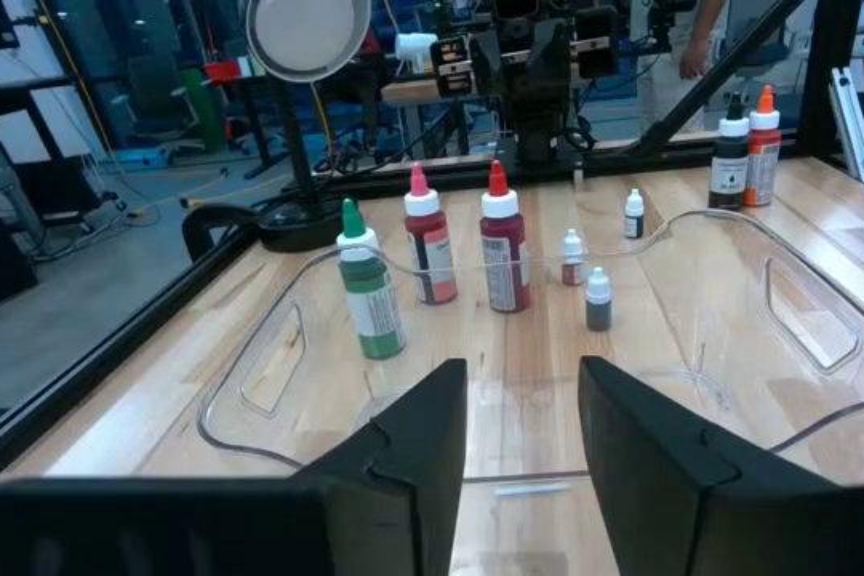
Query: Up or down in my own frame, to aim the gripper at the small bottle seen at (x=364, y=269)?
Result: The gripper should go down.
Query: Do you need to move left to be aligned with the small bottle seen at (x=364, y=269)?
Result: yes
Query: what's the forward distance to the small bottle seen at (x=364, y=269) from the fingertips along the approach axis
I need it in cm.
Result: Close to 24.6 cm.
